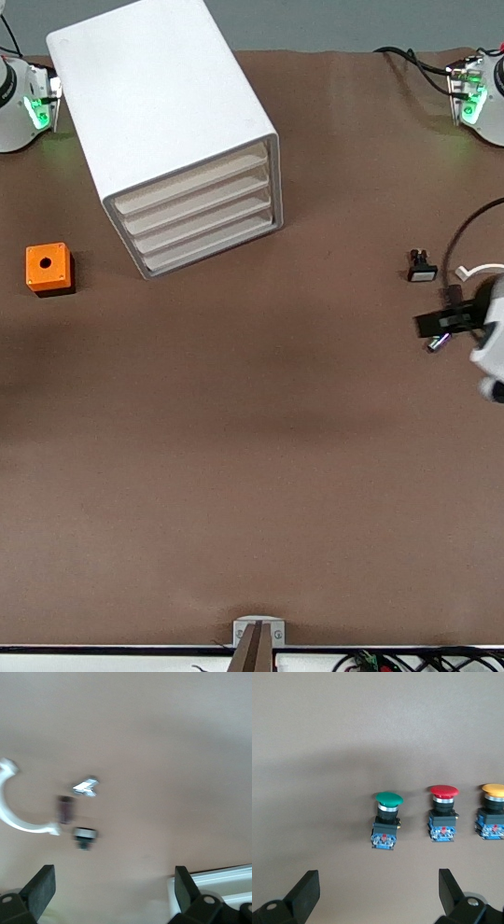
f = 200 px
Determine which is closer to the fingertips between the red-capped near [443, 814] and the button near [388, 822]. Between the button near [388, 822] and the red-capped near [443, 814], the end-of-arm tool is nearest to the button.
